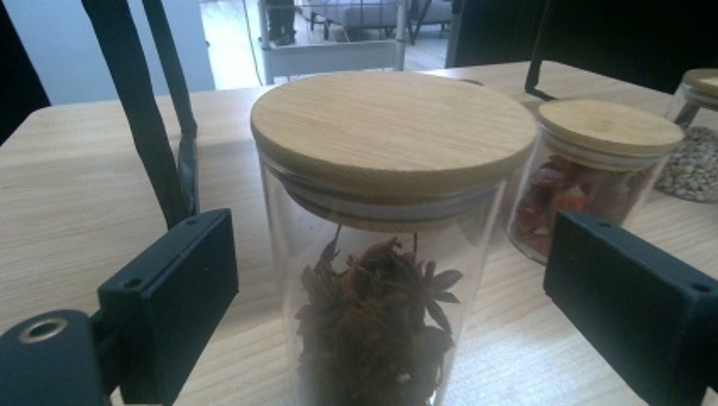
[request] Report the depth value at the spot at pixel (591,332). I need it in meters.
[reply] 0.081m
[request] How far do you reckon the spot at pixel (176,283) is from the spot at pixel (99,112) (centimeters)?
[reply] 53.3cm
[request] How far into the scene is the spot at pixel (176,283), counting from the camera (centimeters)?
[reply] 6.9cm
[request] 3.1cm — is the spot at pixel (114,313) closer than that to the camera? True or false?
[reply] False
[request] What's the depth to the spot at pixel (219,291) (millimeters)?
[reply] 85mm
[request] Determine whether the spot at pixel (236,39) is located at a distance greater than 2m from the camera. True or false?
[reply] True
